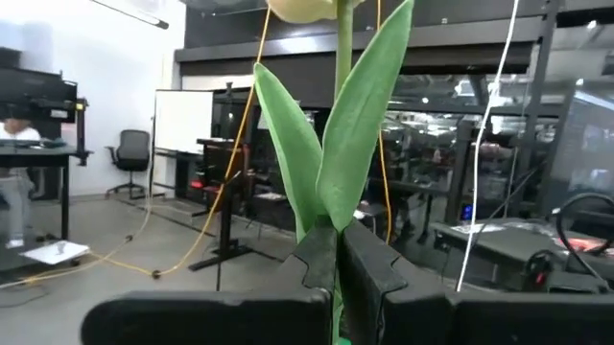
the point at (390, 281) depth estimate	63mm
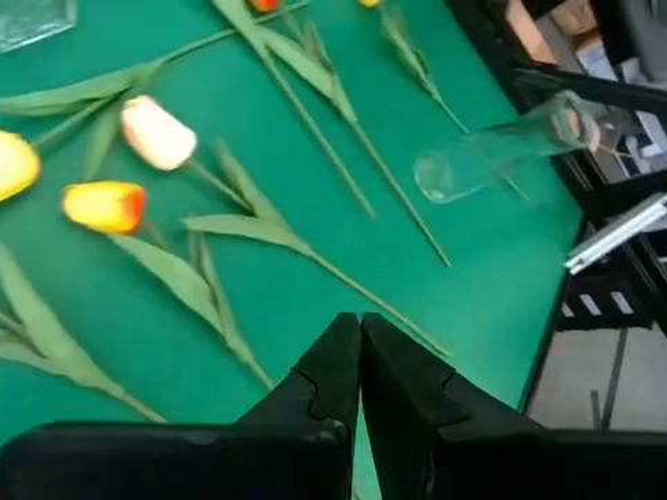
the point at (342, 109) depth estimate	412mm
